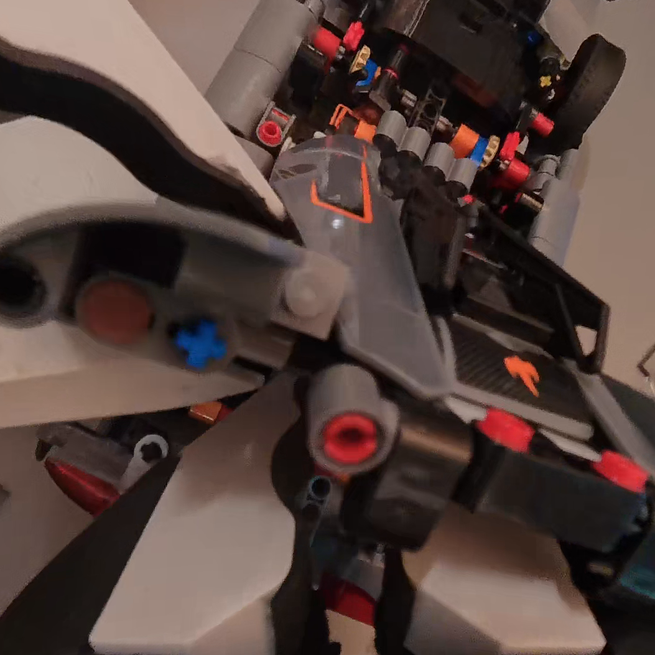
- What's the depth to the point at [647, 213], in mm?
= 246
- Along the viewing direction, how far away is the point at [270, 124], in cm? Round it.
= 15
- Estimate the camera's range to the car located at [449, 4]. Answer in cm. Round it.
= 17
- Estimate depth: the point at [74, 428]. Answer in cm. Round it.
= 13
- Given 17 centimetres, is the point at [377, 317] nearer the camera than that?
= yes
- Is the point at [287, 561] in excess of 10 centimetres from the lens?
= no
